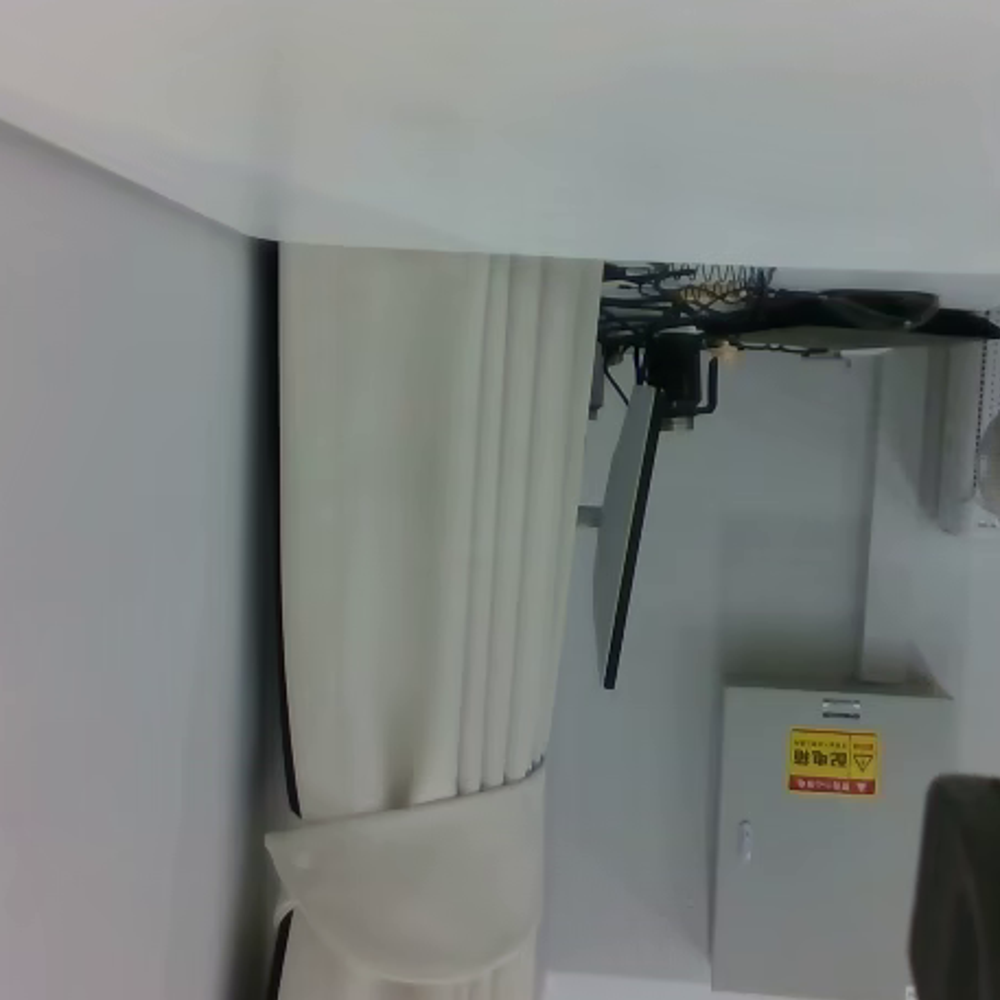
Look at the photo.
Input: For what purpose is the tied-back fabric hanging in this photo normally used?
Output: A curtain is normally used to cover a window or opening in order to block light or provide privacy.
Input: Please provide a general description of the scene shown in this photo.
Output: The photo shows an indoor space with plain, pale walls and a long, gathered curtain held by a fabric band. To the right of the curtain are a thin panel, a cluster of dark cables and equipment, and a cabinet bearing a warning label. A pale, smooth surface fills the top of the view.
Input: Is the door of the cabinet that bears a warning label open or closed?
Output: It is closed.
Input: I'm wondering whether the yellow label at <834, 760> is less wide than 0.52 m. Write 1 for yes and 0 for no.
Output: 1
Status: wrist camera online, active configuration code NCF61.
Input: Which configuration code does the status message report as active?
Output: The active configuration code is NCF61.
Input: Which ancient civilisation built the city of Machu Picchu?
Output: The Inca civilisation
